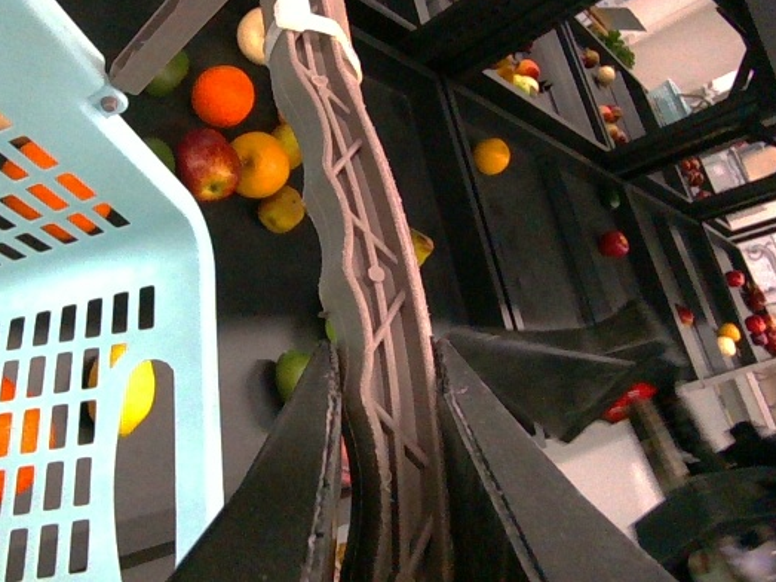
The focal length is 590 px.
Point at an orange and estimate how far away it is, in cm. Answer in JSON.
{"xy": [223, 91], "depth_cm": 72.0}
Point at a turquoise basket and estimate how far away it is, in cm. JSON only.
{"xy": [6, 140], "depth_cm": 24.0}
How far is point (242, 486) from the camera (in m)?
0.067
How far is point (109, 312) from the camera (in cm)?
29.5
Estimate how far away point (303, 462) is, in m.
0.069
